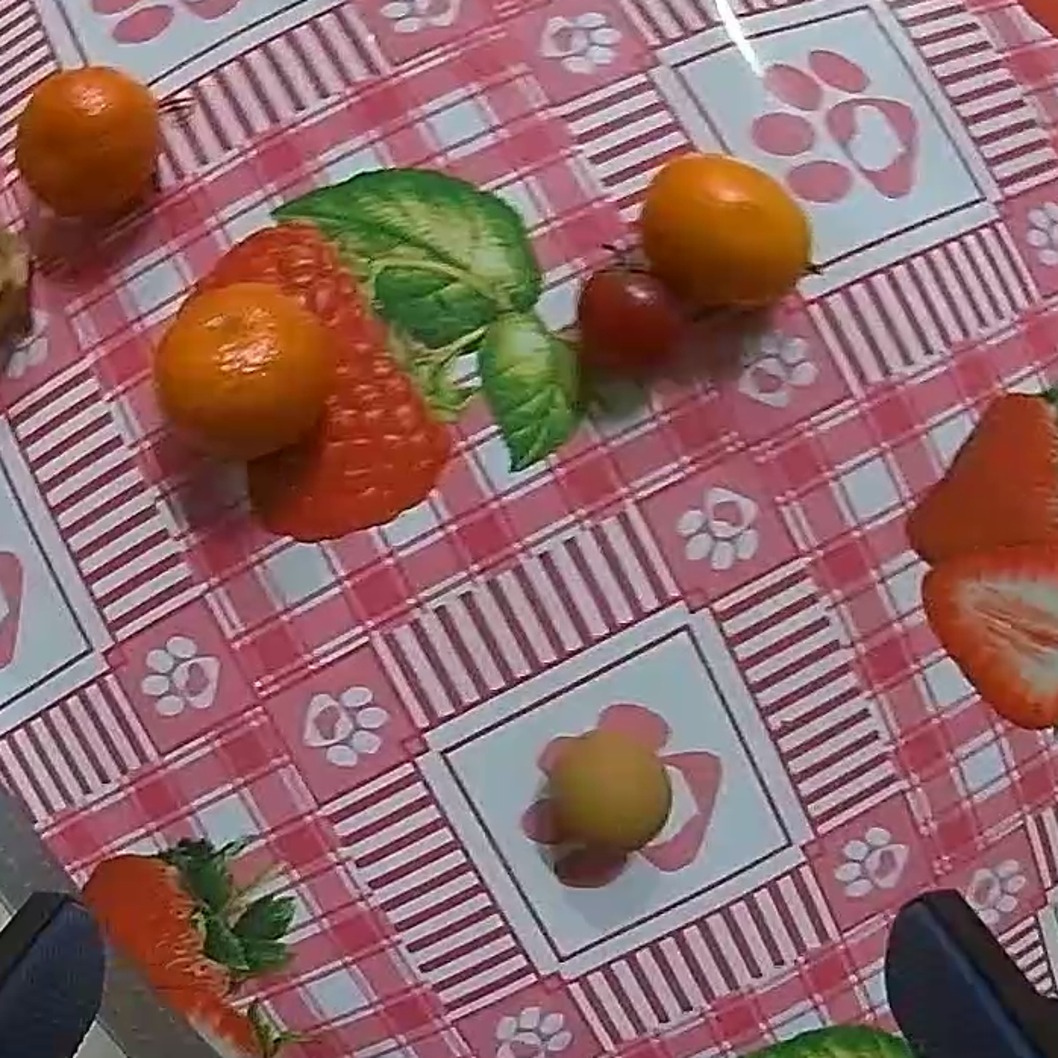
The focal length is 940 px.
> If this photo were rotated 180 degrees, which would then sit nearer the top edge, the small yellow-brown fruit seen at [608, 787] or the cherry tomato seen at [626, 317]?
The small yellow-brown fruit
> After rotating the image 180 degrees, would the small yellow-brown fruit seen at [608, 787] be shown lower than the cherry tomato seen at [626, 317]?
No
